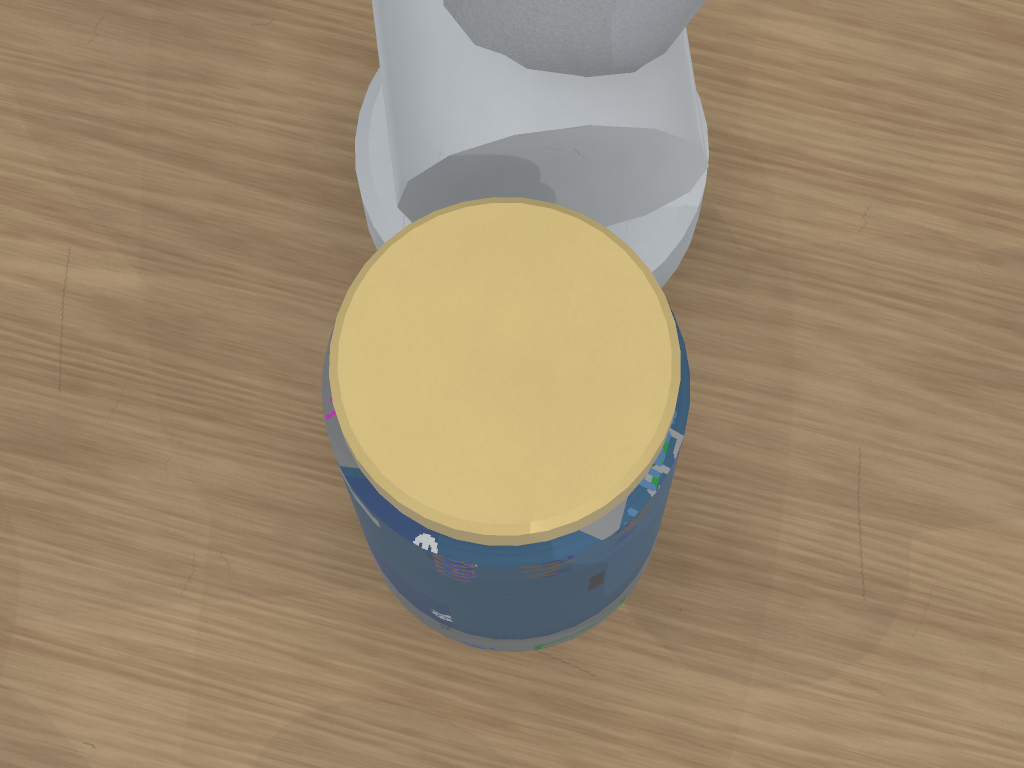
Q: Measure the jar at (507, 418) to pixel (301, 233), straight line. Round it. Spell it out.
A: nineteen centimetres
Q: Is the jar at (507, 418) less than 90 centimetres from the camera? Reply YES or NO.
A: YES
Q: Pixel (606, 302) is less than 100 centimetres from camera, true? Reply YES or NO.
A: YES
